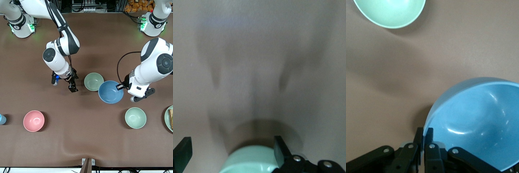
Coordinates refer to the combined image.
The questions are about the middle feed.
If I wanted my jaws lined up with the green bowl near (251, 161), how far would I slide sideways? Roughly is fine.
2 centimetres to the right.

